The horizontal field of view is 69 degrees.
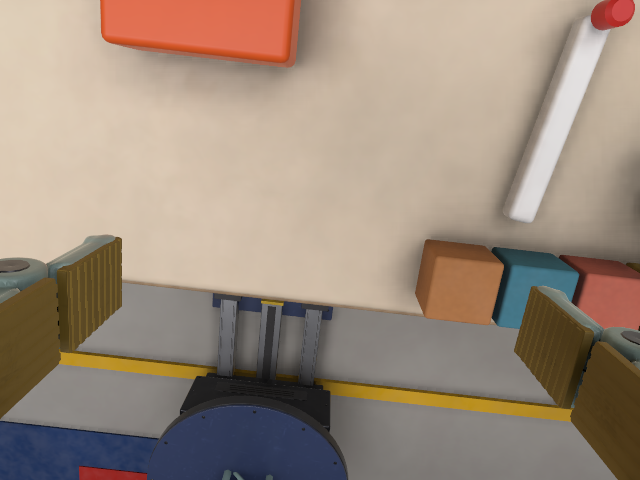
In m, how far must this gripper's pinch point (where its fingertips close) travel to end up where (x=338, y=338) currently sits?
1.108

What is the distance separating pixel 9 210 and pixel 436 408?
1.227m

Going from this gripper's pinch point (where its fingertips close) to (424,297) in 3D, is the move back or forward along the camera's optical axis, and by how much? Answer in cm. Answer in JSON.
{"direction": "forward", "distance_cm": 18.2}

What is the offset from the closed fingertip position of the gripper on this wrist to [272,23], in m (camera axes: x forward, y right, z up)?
(0.103, -0.033, 0.168)

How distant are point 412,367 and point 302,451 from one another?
398 millimetres

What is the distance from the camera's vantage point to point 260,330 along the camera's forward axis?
1252 millimetres

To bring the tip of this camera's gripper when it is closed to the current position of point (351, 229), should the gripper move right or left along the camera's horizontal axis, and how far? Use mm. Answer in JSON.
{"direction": "right", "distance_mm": 26}

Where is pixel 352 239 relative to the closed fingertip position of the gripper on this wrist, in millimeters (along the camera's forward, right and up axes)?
(209, 27, 25)

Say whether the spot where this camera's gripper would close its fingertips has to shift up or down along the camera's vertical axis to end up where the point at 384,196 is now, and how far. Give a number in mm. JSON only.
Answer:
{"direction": "up", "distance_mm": 62}

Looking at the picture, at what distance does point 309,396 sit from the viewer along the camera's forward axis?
1.207m

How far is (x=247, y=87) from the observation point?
0.377 meters

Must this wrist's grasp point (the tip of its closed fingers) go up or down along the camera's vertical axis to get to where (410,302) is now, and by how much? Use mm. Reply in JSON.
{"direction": "down", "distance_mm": 34}

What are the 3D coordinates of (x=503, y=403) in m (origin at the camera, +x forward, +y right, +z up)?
(1.312, 0.521, -0.464)

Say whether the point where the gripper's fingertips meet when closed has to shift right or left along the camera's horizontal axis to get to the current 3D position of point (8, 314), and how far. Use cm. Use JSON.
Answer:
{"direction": "left", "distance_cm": 8.9}

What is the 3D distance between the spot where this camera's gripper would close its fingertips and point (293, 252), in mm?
216

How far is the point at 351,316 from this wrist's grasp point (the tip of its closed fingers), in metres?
1.077

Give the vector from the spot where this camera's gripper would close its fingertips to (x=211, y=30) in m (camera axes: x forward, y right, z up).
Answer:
(0.105, -0.074, 0.164)

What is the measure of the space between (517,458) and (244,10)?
58.77 inches

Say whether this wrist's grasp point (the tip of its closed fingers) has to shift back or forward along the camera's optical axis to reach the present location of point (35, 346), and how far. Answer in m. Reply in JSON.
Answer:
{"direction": "back", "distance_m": 0.061}

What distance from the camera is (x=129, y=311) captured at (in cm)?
127.5
